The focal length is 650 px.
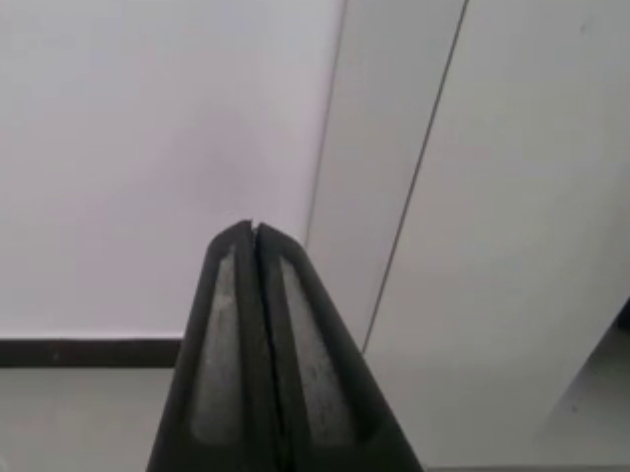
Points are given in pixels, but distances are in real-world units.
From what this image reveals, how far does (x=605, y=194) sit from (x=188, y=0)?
414 mm

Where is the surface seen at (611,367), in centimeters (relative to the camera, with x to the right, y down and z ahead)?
(38.3, 17.6, 93.2)

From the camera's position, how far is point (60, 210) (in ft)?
2.518

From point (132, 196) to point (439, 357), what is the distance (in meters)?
0.398

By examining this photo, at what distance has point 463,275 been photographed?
57.4cm

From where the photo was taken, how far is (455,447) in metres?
0.772

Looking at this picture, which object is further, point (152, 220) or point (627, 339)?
point (627, 339)

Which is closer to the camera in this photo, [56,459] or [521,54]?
[521,54]

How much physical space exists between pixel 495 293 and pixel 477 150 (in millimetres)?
160

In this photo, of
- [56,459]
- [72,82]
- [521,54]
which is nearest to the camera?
[521,54]

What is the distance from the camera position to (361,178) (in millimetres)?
614

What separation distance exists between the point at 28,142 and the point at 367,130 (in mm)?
383

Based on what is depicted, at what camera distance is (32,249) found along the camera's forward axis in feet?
2.612

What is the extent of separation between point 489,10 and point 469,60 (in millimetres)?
31

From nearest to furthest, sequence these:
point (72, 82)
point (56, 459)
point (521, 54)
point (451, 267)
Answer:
point (521, 54) < point (451, 267) < point (72, 82) < point (56, 459)

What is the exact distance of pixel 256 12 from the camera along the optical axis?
0.669 m

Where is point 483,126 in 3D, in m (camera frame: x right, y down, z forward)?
(0.111, -0.074, 0.478)

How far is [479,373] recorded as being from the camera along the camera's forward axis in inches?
26.64

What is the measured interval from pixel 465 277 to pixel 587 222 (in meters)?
0.101

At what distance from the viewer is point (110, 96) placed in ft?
2.266

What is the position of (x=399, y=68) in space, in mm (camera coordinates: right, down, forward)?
(59, -125, 515)

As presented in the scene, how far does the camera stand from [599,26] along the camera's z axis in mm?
451

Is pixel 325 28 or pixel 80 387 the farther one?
pixel 80 387
